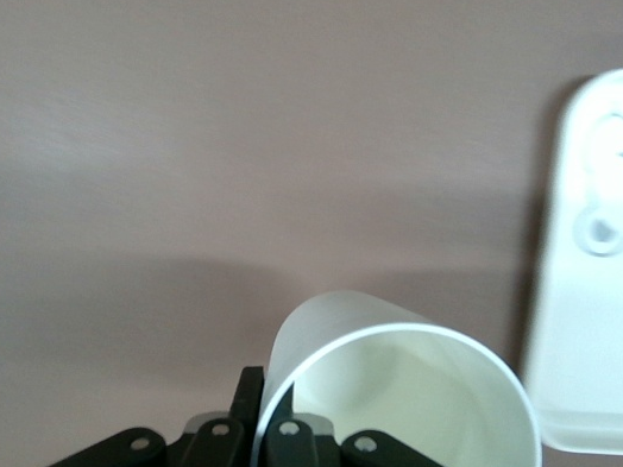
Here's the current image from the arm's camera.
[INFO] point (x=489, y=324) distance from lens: 0.28 metres
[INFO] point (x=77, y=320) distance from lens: 0.26 metres
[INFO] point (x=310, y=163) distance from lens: 0.26 metres
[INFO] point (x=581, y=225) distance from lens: 0.27 metres
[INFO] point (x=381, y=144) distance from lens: 0.26 metres
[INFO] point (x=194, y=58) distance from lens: 0.25 metres
